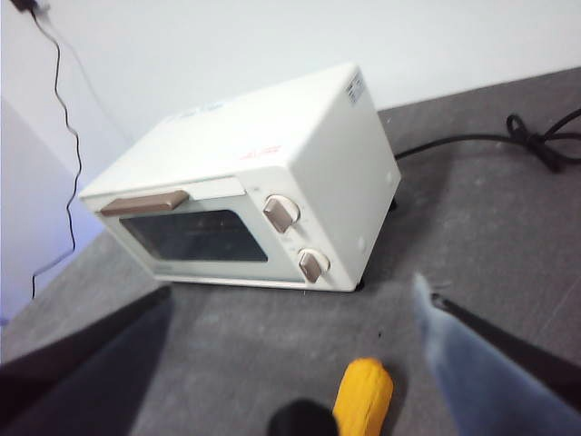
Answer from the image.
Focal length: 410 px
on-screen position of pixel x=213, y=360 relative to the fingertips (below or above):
Below.
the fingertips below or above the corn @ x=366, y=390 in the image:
Above.
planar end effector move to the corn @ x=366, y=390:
6 centimeters right, 20 centimeters down.
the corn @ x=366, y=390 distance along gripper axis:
16 centimeters.
